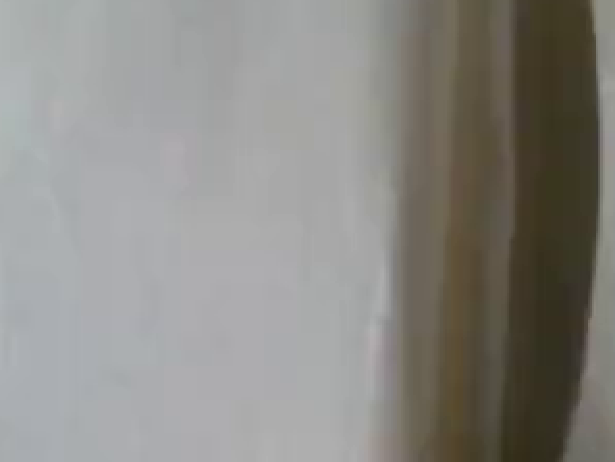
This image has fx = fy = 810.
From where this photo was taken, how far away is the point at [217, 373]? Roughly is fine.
Approx. 0.20 metres

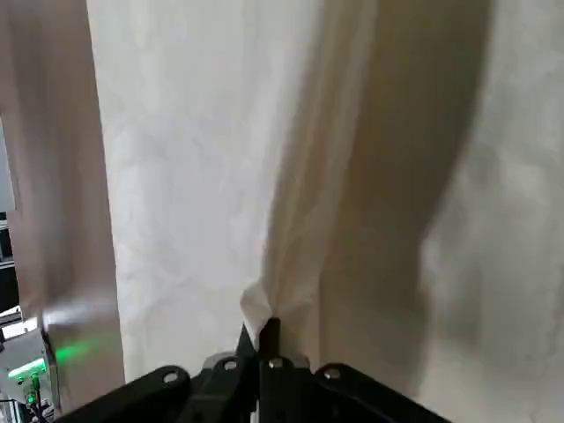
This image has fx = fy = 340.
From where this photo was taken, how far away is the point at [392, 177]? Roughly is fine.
Approx. 0.14 metres

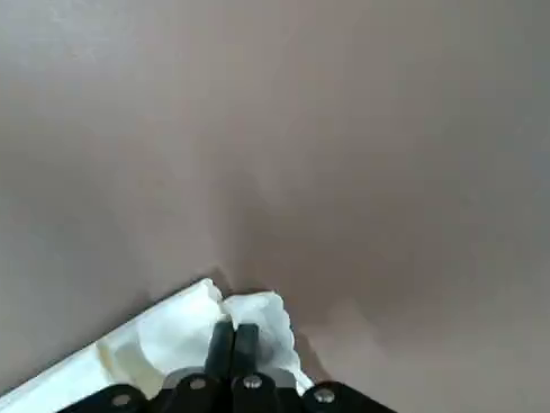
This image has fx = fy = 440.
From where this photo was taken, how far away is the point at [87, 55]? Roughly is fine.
Approx. 0.17 metres

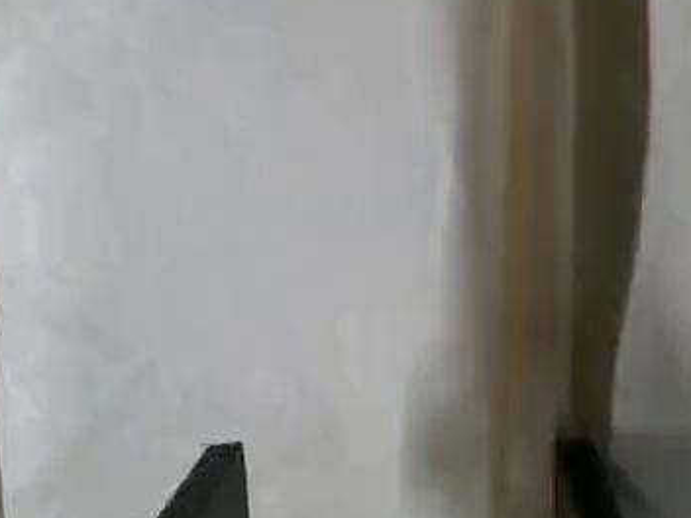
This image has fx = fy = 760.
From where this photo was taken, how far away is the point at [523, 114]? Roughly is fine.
Approx. 0.15 metres

